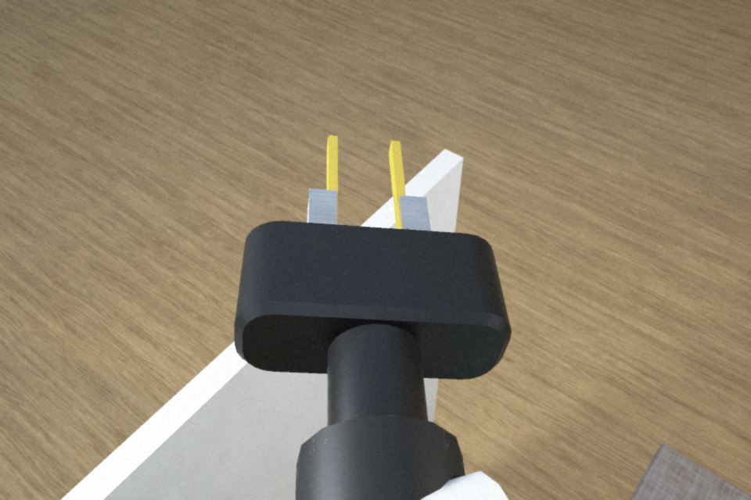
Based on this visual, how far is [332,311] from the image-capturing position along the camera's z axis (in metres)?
0.323

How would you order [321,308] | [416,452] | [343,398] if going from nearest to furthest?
[416,452] < [343,398] < [321,308]

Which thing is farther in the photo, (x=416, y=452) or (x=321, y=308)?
(x=321, y=308)

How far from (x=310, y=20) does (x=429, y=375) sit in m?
2.269

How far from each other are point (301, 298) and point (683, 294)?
1501 millimetres

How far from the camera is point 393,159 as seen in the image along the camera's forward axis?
1.456 feet

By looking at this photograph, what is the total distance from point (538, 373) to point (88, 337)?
0.982 meters

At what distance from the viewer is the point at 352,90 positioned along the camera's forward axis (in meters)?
2.167

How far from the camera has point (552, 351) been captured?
1.521 meters

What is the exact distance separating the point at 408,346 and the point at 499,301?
0.175ft

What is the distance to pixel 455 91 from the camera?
2158 millimetres

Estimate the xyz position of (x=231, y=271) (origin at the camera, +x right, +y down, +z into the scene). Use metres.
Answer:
(-0.344, 0.051, 1.680)

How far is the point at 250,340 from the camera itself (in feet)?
1.091

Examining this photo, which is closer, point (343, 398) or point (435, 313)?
point (343, 398)

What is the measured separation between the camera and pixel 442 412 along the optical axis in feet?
4.674

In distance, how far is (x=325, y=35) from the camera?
2.378 metres

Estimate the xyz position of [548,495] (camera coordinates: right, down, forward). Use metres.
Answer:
(0.322, 0.457, 1.308)

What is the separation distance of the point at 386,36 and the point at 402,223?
2098 millimetres

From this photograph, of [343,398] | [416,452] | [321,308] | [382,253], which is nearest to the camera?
[416,452]

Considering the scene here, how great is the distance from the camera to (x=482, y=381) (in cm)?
147.3

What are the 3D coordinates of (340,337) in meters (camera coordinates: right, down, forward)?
(-0.016, 0.041, 0.326)

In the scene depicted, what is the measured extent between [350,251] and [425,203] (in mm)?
80
